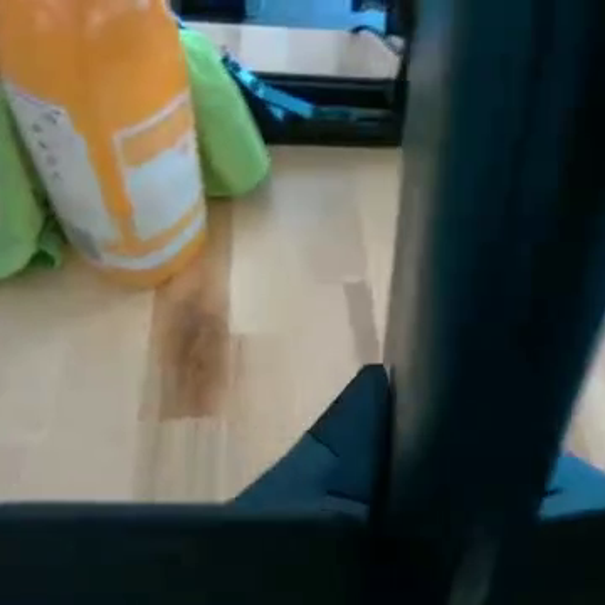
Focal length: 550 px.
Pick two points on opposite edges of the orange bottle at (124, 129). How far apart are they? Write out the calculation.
Actual span ≈ 7.9 cm
Edges: (29, 151), (191, 115)
Span in pixels = sqrt((191 - 29)^2 + (151 - 115)^2) = 166 px
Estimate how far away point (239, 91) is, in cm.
39.2
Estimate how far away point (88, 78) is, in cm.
23.5
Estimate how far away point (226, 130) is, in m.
0.358
